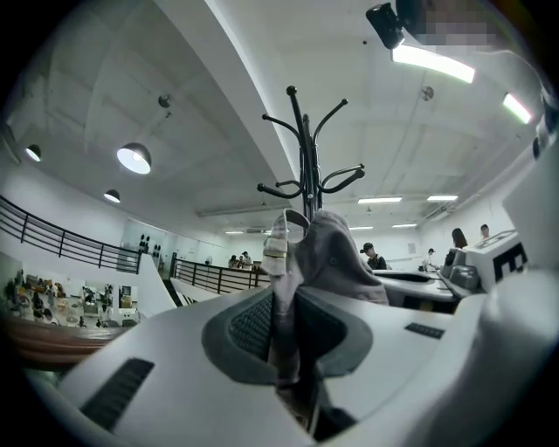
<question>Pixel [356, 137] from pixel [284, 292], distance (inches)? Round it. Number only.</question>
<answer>125</answer>
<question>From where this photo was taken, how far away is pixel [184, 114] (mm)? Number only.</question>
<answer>1710</answer>
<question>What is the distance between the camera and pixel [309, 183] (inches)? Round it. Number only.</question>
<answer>12</answer>
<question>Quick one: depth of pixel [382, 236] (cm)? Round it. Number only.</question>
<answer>506</answer>
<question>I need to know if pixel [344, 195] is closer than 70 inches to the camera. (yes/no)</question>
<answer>no</answer>
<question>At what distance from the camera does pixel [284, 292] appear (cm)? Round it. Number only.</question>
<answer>10</answer>
